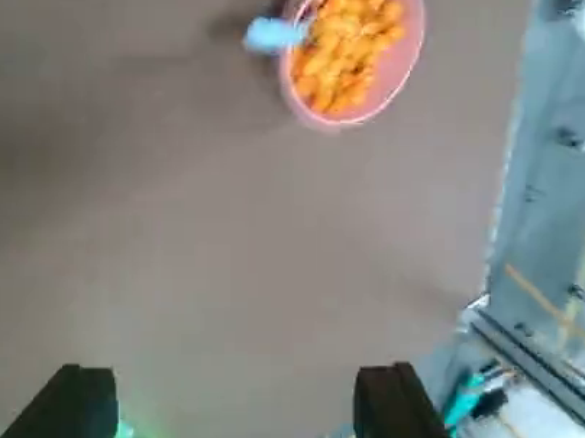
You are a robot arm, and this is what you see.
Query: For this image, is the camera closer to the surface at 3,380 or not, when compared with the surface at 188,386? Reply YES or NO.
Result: YES.
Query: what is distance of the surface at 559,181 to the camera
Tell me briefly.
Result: The depth is 2656 millimeters.
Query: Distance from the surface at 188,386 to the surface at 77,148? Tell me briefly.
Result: Close to 335 millimeters.
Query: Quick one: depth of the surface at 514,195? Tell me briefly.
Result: Estimated at 2504 millimeters.
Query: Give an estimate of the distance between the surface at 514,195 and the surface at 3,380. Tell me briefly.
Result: Somewhere around 2377 millimeters.
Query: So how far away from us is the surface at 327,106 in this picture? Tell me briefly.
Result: It's about 478 millimeters away.
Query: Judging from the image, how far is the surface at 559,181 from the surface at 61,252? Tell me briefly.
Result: approx 2640 millimeters
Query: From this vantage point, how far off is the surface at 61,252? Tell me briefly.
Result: It's roughly 455 millimeters from the lens.
